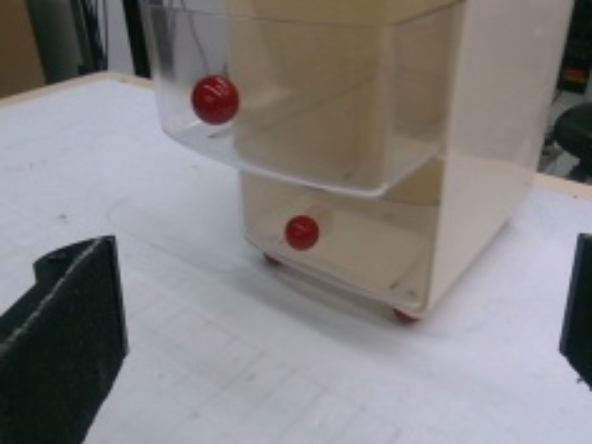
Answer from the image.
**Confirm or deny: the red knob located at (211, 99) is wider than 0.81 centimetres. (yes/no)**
Yes

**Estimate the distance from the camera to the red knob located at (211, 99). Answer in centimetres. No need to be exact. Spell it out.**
Twenty-two centimetres

